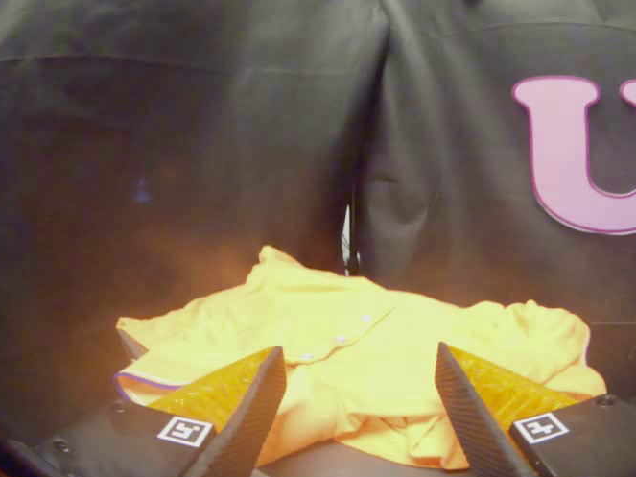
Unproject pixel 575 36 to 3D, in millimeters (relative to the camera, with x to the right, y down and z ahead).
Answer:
(400, -383, 270)

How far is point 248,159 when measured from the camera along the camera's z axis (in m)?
0.438

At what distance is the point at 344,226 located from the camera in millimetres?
598

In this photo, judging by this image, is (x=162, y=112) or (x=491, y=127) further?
(x=491, y=127)

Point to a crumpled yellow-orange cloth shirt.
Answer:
(361,360)

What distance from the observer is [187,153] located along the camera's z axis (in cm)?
39.3

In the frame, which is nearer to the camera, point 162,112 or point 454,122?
point 162,112

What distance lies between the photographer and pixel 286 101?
44.0 cm

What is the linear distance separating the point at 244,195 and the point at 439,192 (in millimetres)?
339

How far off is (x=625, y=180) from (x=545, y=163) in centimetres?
14.8

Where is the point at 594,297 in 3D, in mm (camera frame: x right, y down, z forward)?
(464, 124, 375)

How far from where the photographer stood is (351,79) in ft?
1.552

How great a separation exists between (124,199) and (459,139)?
0.544m

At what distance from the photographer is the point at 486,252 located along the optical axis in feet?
1.698

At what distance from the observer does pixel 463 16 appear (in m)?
0.401

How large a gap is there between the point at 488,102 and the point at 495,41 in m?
0.141

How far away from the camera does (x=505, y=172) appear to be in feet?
1.500

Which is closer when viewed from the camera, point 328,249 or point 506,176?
point 506,176
